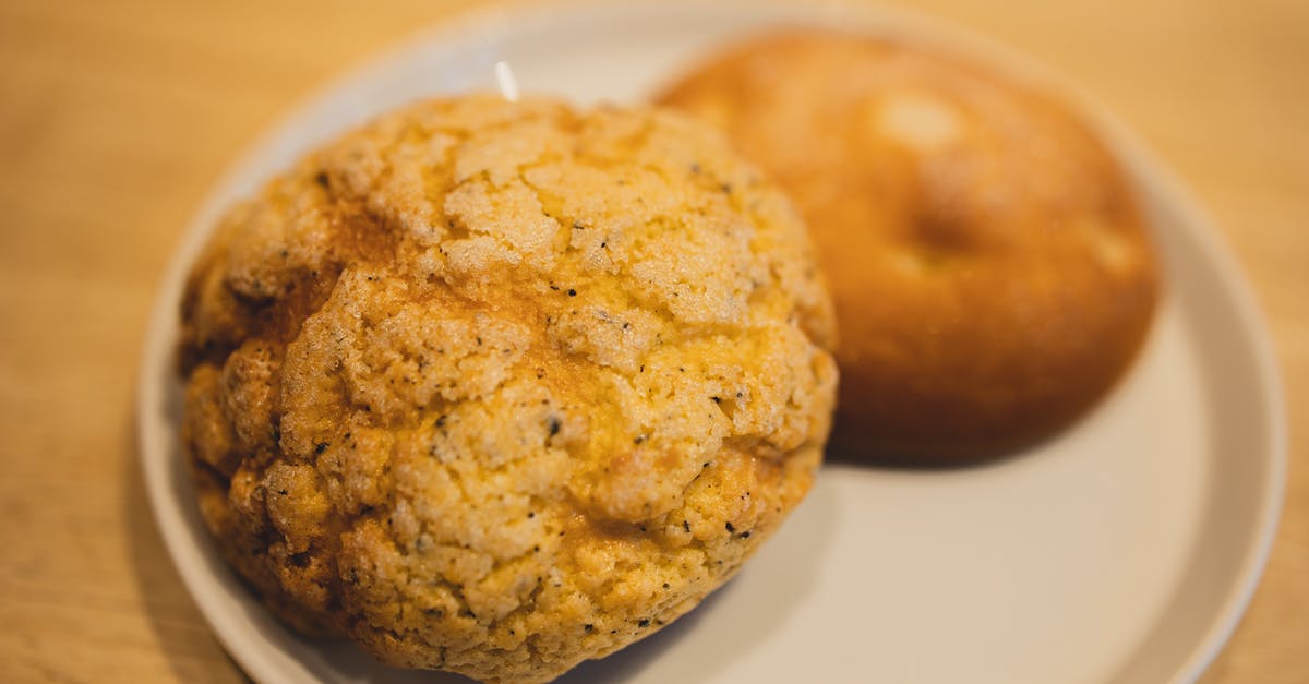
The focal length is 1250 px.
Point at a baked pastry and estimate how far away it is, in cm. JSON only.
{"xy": [505, 379], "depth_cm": 18.0}
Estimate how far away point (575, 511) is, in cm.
18.2
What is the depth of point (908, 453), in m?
0.24
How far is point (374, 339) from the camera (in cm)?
18.4
